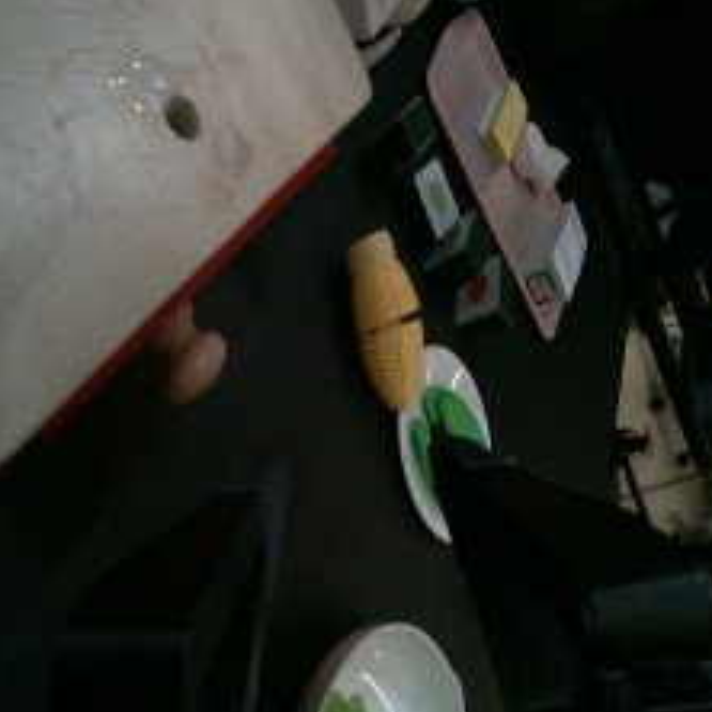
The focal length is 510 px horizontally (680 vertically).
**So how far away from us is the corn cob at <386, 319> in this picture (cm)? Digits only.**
27.7

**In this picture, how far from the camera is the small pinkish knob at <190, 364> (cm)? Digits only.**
15.5

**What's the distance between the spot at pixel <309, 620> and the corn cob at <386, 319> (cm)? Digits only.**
12.4

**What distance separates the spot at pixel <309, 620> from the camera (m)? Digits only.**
0.238

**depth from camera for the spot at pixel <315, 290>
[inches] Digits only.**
11.1

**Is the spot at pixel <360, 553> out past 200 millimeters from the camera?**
yes

